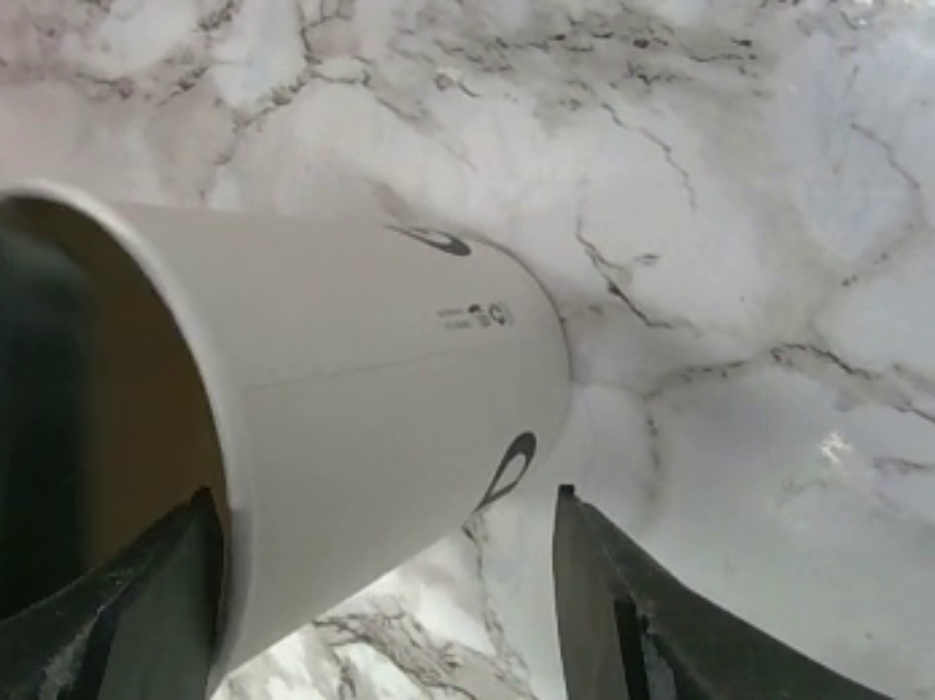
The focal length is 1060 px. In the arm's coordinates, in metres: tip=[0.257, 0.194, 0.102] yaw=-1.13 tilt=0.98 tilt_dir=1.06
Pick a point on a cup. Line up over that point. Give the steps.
Cup: pixel (357, 380)
Going straight down, the gripper lands at: (686, 440)
Gap right in the picture ≈ -0.015 m
Gap up in the picture ≈ 0.018 m
Picture right, in the arm's axes = (cos(yaw), sin(yaw)) = (cos(-1.13), sin(-1.13)) = (0.427, -0.904)
Picture up, in the arm's axes = (-sin(yaw), cos(yaw)) = (0.904, 0.427)
Move = gap right × picture right + gap up × picture up = -0.015 × (0.427, -0.904) + 0.018 × (0.904, 0.427) = (0.010, 0.021) m
Goal = tip + move = (0.257, 0.194) + (0.010, 0.021) = (0.267, 0.215) m
Distance to move = √(0.010² + 0.021²) = 0.023 m
Already lined up (within 0.02 m)? 0.023 ≥ 0.02, so no
